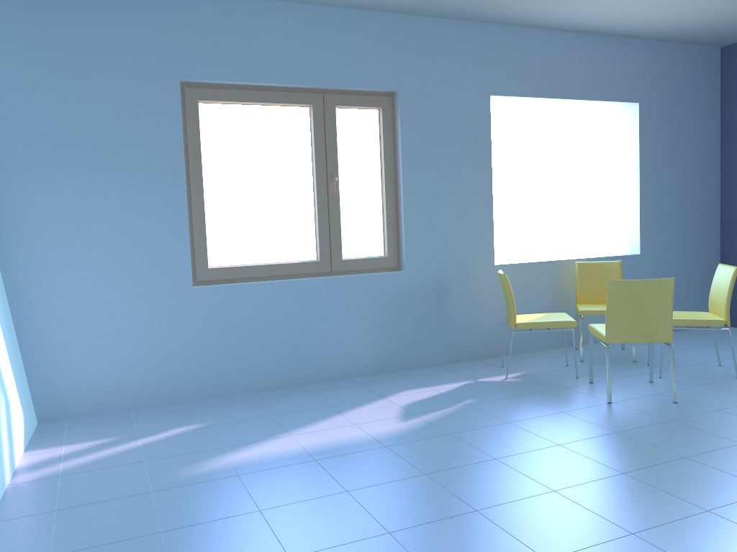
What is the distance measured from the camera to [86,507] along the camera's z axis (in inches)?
97.8

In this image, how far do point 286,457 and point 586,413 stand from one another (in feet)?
5.29

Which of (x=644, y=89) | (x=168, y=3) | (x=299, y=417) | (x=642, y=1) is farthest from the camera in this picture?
(x=644, y=89)

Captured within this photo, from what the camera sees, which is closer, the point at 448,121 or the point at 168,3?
the point at 168,3

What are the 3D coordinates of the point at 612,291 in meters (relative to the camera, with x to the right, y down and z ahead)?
(1.35, 0.09, 3.53)

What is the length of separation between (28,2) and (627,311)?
3727 mm

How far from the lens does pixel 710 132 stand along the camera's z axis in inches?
224

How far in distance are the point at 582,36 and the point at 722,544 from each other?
413 centimetres

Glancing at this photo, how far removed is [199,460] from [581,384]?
2378mm

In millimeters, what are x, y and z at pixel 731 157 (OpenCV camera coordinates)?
(3213, -1054, 5647)

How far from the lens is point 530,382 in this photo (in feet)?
13.5

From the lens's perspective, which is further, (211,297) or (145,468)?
(211,297)

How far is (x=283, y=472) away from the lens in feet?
9.06

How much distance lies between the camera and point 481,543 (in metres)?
2.09

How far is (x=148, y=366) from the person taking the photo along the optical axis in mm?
3873

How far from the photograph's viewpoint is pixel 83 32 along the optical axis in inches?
143

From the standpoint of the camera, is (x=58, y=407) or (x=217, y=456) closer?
(x=217, y=456)

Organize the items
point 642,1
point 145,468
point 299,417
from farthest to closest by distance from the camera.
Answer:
point 642,1 > point 299,417 > point 145,468

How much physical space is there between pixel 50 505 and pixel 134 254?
166 centimetres

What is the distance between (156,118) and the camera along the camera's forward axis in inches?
150

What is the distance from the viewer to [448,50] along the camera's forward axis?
4.58 m

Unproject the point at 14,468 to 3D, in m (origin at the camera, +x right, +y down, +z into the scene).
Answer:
(-1.62, 0.88, 2.92)

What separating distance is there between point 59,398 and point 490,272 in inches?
119
